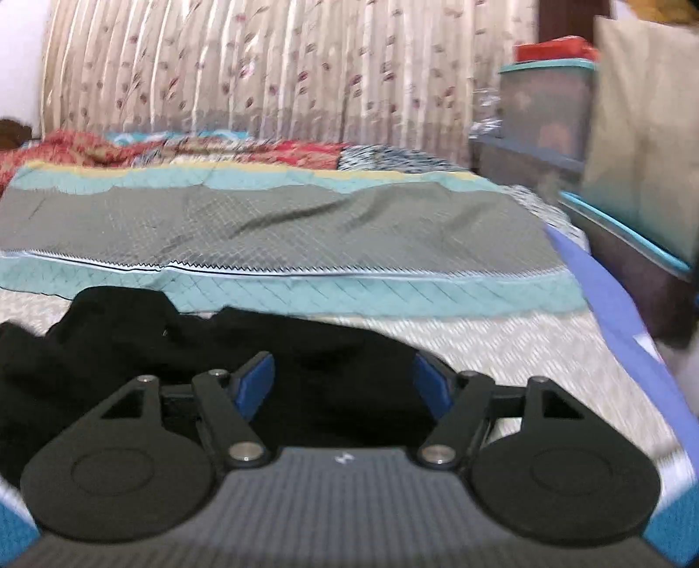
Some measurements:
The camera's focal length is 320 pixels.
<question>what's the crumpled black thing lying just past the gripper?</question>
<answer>a piece of black fabric</answer>
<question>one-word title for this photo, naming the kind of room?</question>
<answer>Bedroom</answer>
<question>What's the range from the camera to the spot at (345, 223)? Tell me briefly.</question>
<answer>Estimated at 0.501 m.</answer>
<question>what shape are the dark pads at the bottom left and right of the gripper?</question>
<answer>They're rounded, like flat discs.</answer>
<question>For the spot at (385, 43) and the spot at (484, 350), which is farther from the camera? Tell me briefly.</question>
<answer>The spot at (385, 43), it's more distant.</answer>
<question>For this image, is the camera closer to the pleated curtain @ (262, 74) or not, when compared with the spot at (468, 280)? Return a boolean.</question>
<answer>False</answer>
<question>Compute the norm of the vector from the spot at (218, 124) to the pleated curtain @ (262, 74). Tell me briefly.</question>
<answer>About 0.246 m.</answer>
